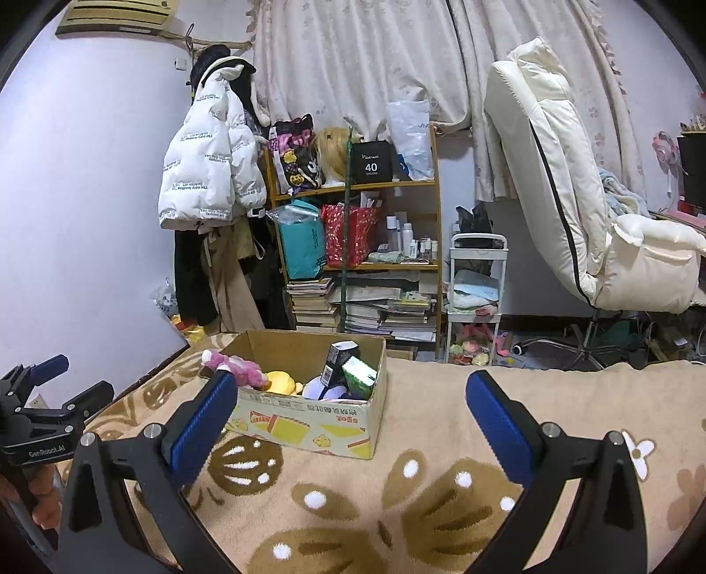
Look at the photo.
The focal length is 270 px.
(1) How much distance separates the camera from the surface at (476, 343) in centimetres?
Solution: 104.6cm.
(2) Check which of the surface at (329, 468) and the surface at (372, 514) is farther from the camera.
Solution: The surface at (329, 468).
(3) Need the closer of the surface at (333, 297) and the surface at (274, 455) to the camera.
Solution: The surface at (274, 455).
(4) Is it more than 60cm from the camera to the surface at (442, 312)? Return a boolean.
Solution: True
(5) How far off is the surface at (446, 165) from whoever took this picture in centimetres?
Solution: 110.2cm.
